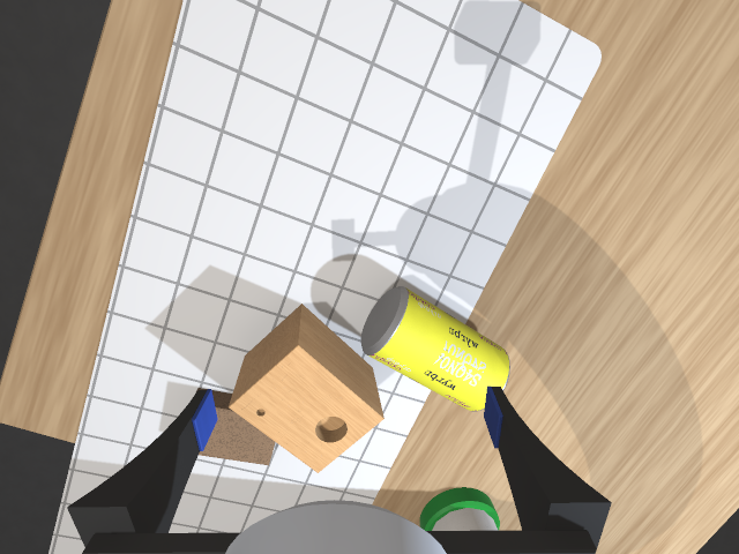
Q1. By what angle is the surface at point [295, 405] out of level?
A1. About 0°.

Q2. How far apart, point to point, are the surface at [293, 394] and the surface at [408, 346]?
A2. About 9.6 cm.

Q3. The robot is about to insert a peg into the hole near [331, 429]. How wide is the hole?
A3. About 2.6 cm.

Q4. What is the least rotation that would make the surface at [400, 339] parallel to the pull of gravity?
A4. About 86°.

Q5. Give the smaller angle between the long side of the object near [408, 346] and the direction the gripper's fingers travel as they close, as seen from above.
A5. About 35°.

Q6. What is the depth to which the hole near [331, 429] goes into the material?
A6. About 1.5 cm.

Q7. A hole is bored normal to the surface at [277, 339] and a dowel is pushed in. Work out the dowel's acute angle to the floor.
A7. About 0°.

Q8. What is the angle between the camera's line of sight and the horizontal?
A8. About 69°.

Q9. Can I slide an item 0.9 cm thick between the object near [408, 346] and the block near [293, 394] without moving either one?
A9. Yes.

